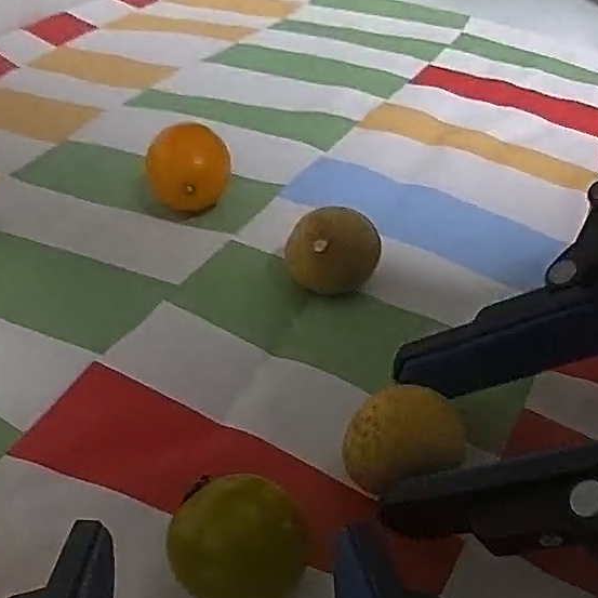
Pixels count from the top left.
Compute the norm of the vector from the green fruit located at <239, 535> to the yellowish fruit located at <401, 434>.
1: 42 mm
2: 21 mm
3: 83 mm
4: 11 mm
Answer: 1
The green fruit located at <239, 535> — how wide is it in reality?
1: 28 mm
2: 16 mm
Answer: 1
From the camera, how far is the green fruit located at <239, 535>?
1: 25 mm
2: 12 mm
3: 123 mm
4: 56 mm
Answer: 3
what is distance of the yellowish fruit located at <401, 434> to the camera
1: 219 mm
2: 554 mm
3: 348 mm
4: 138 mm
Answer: 4
